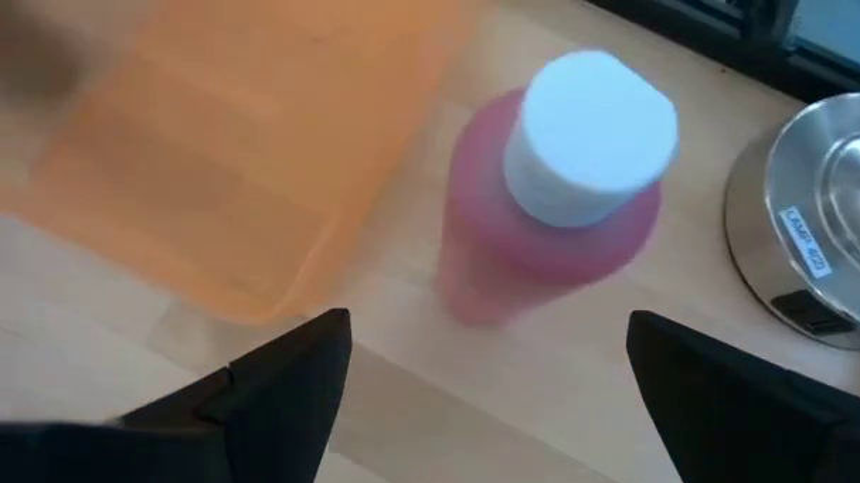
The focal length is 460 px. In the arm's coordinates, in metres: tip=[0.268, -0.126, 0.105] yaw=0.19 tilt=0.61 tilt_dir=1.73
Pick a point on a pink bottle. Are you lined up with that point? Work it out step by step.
Pink bottle: at (568, 143)
Spot straight below the gripper: (466, 349)
Offset right in the picture: about 0.010 m
Offset up in the picture: about 0.031 m
Picture right, in the arm's axes = (cos(yaw), sin(yaw)) = (cos(0.19), sin(0.19)) = (0.982, 0.189)
Picture up, in the arm's axes = (-sin(yaw), cos(yaw)) = (-0.189, 0.982)
Move = offset right * picture right + offset up * picture up = 0.010 * (0.982, 0.189) + 0.031 * (-0.189, 0.982) = (0.004, 0.032) m
New position = tip + move = (0.268, -0.126) + (0.004, 0.032) = (0.272, -0.094) m
Length of the move = sqrt(0.004^2 + 0.032^2) = 0.032 m
Lined up (within 0.02 m)? 0.032 >= 0.02, so no
